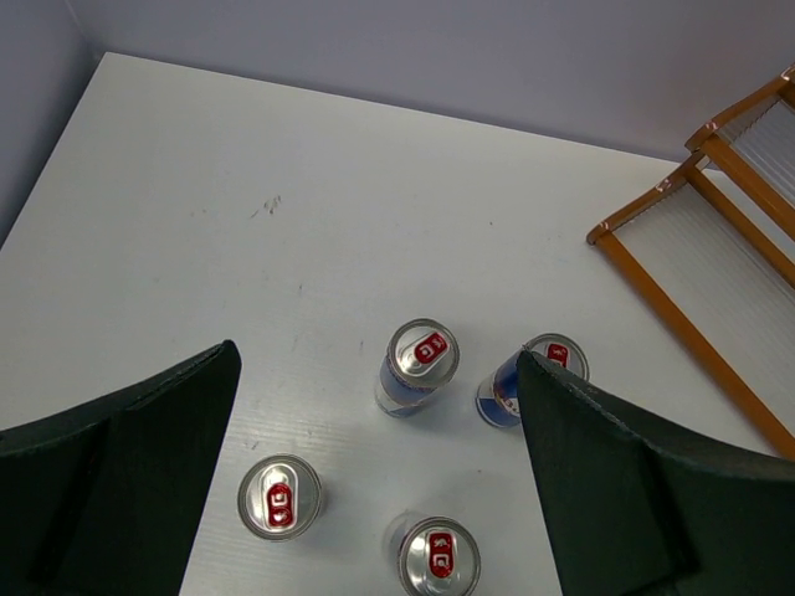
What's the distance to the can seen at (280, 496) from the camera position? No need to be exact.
30 centimeters
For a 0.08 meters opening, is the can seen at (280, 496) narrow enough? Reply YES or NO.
YES
